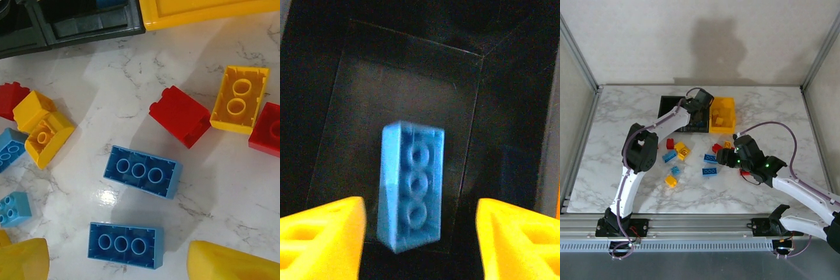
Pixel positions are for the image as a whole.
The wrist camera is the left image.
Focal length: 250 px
* **range to the loose blue brick seen at <124, 244> from gripper tips (inches):** 5.2
